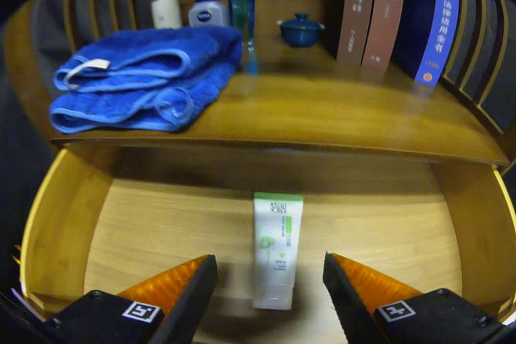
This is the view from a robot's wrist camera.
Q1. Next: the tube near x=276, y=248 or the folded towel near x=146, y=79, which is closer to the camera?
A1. The folded towel

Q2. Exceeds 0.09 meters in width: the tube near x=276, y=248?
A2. No

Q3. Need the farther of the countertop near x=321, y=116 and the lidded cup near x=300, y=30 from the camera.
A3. The lidded cup

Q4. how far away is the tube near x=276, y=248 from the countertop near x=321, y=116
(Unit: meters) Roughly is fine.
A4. Around 0.15 meters

